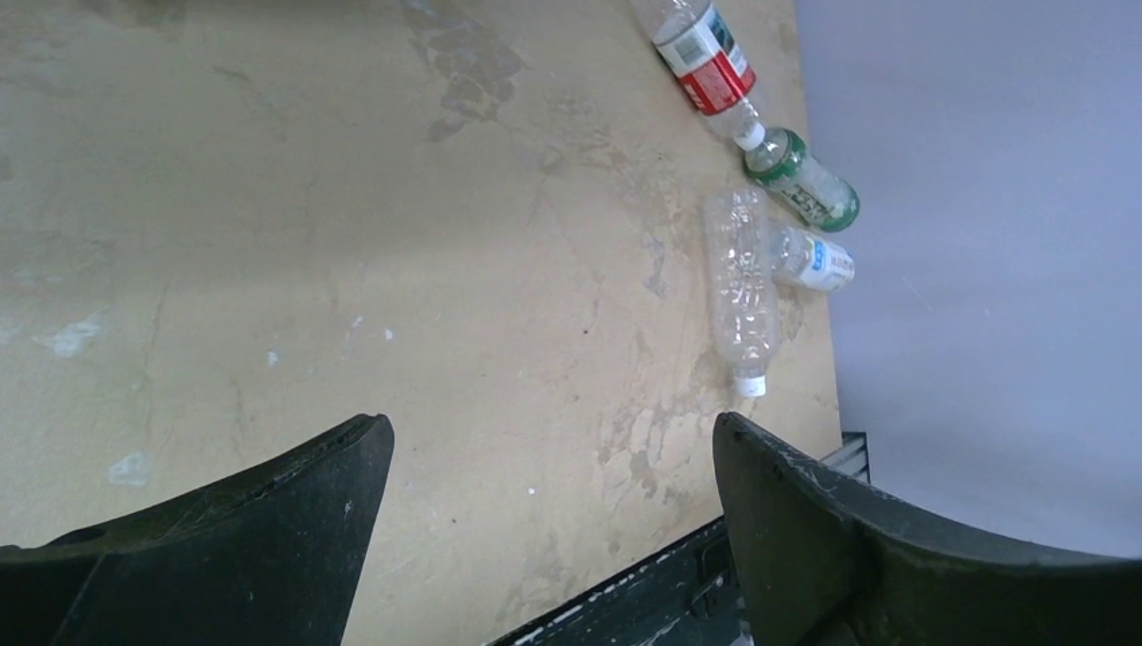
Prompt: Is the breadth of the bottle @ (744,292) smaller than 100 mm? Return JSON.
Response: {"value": true}

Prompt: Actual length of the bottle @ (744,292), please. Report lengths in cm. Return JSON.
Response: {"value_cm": 20.5}

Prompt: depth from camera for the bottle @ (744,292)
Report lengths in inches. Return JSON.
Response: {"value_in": 22.6}

